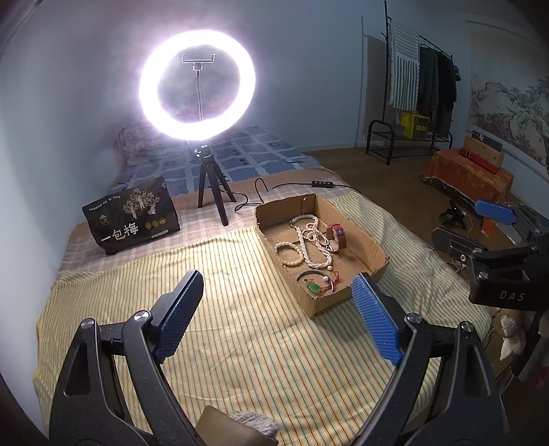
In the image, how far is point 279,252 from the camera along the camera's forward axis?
0.438m

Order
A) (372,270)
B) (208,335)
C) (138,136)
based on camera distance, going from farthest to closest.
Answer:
(138,136) > (372,270) > (208,335)

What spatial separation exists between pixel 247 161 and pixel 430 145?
296.6 centimetres

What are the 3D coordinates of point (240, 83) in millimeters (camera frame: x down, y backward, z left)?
(-301, -406, 79)

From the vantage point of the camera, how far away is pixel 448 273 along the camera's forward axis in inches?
13.91

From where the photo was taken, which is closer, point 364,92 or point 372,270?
point 372,270

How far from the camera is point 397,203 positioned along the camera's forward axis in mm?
1242

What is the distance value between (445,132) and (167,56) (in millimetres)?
2911

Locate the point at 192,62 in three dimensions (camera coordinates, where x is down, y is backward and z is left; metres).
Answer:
(-0.327, -0.336, 0.175)

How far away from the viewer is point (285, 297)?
0.349m

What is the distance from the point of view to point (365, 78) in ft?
5.782

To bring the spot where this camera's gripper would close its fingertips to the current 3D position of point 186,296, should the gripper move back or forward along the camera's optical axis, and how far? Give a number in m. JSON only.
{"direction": "back", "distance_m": 0.034}

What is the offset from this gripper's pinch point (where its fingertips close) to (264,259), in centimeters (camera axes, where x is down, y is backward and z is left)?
(5.3, -29.5, 2.1)

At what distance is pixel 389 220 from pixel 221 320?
0.474 meters

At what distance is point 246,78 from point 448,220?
1368mm

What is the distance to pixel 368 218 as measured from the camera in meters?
0.522

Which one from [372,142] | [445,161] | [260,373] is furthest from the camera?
[372,142]

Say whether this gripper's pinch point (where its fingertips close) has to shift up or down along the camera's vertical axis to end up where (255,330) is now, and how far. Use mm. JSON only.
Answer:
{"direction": "down", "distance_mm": 145}

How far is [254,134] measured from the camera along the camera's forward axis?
1410mm

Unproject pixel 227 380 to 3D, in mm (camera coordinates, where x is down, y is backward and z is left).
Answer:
(234, -229, 67)

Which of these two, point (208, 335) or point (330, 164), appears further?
point (330, 164)

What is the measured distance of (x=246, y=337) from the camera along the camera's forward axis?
289mm

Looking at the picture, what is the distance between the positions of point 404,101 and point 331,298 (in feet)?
7.162

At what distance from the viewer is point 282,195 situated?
2.103ft

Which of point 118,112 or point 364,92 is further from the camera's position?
point 364,92

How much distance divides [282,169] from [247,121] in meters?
1.089

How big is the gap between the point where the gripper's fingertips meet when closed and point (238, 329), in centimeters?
23.1
